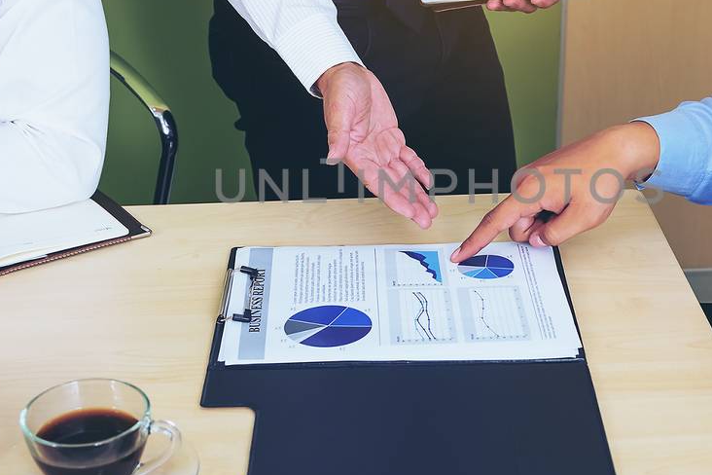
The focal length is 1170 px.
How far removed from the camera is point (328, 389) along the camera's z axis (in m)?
1.15

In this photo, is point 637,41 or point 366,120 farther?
point 637,41

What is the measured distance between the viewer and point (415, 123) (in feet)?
6.65

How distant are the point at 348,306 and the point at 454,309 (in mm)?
116

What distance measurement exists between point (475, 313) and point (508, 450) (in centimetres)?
23

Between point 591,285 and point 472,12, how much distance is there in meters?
0.84

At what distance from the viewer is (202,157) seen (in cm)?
294

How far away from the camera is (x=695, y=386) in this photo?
1.13 metres

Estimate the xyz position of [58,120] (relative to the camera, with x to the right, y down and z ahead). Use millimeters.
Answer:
(-422, -168, 1690)

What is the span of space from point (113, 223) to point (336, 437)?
1.86ft

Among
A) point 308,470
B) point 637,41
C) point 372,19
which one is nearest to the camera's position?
point 308,470

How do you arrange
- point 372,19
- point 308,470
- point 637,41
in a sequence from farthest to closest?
point 637,41, point 372,19, point 308,470

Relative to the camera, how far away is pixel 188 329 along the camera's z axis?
1.28 metres

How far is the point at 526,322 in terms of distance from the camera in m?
1.24

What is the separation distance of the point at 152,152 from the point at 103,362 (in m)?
1.78

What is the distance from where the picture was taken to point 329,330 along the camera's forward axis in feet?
4.07

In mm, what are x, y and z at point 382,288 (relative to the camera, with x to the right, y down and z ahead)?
(31, 57, 1321)

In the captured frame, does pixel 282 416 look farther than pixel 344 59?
No

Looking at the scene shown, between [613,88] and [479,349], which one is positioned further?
[613,88]

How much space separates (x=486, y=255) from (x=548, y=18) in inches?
61.5

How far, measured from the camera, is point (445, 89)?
202cm

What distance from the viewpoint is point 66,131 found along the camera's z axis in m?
1.69

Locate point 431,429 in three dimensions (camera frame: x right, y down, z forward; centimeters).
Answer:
(7, 18, 108)
